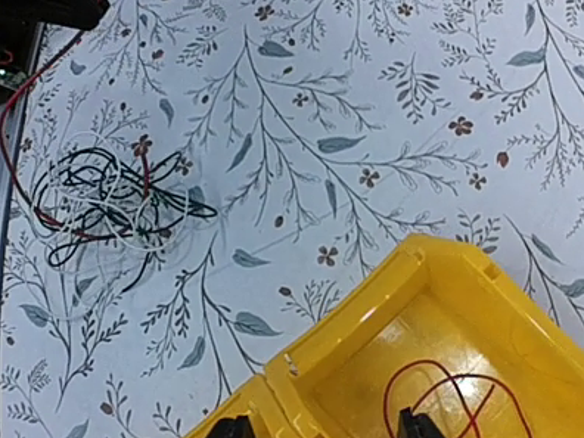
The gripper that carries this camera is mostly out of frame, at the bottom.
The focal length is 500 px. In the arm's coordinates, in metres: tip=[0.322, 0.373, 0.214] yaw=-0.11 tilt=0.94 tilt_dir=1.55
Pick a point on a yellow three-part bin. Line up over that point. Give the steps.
Yellow three-part bin: at (438, 301)
Where the gripper would land: (363, 429)
Gap right in the picture ≈ 0.049 m
Gap up in the picture ≈ 0.076 m
Picture right, in the arm's axes = (cos(yaw), sin(yaw)) = (cos(-0.11), sin(-0.11)) = (0.994, -0.110)
Picture up, in the arm's axes = (-sin(yaw), cos(yaw)) = (0.110, 0.994)
Move = gap right × picture right + gap up × picture up = 0.049 × (0.994, -0.110) + 0.076 × (0.110, 0.994) = (0.057, 0.070) m
Goal = tip + move = (0.322, 0.373) + (0.057, 0.070) = (0.379, 0.443) m
Distance to move = √(0.057² + 0.070²) = 0.090 m
Already lined up (within 0.02 m)? 0.090 ≥ 0.02, so no
